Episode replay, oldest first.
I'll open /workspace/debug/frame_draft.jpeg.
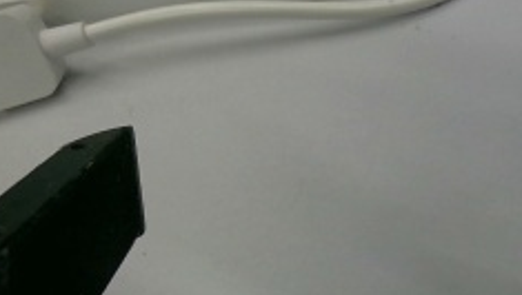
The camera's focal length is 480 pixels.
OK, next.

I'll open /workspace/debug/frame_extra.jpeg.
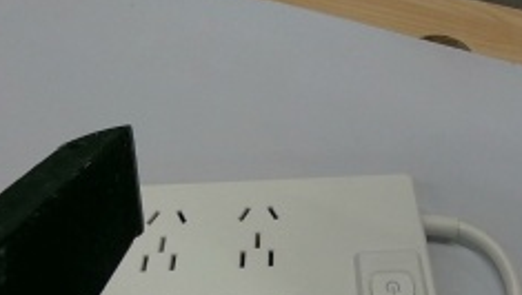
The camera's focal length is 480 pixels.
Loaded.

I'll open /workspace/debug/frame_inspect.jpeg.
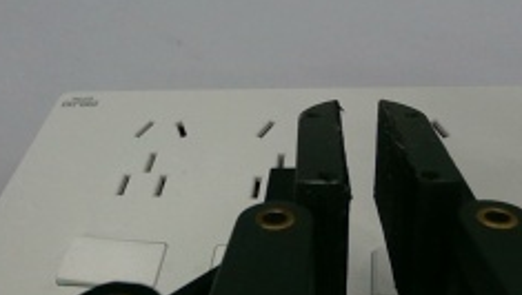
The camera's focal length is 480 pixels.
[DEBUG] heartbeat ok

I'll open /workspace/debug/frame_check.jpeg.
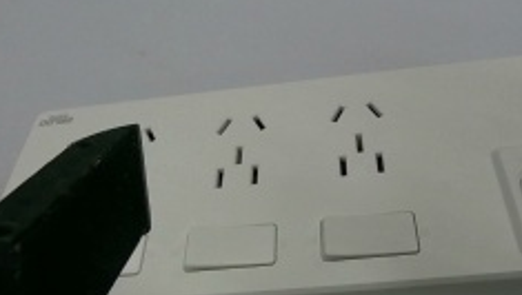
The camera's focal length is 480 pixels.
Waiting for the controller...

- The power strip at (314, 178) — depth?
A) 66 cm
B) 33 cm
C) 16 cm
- C)
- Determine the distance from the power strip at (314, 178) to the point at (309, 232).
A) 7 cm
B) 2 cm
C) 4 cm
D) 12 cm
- B)
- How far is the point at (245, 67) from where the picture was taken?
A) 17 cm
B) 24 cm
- B)
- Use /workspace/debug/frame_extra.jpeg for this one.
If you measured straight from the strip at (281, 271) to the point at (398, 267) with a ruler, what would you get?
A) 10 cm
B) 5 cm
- B)
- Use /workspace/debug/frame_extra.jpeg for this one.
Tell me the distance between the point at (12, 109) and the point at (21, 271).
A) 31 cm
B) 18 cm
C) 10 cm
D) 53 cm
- A)
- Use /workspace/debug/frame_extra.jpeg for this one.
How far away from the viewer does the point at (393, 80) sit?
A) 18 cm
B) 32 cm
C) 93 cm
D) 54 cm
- B)
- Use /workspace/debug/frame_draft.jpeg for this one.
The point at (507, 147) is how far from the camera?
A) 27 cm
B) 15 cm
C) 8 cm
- B)
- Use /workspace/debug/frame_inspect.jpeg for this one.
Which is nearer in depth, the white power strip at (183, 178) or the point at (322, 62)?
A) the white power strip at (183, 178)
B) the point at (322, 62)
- A)
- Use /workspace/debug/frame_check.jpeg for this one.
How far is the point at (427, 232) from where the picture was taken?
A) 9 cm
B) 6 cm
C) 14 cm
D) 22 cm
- C)
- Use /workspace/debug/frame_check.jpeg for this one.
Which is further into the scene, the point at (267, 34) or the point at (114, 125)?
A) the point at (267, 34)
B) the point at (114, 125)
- A)
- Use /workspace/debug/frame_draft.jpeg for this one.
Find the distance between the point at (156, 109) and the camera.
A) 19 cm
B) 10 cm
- A)
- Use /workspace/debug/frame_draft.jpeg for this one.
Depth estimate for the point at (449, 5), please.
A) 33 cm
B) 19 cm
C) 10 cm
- B)
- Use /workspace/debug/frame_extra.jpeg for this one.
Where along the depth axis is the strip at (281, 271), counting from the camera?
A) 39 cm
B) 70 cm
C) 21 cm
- C)
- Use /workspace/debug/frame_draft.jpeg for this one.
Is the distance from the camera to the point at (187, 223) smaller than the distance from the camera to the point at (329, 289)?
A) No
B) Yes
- A)
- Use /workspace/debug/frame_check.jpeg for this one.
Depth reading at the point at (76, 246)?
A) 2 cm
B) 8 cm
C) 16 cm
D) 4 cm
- B)
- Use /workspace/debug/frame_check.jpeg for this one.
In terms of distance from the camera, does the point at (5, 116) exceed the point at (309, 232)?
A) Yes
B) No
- A)
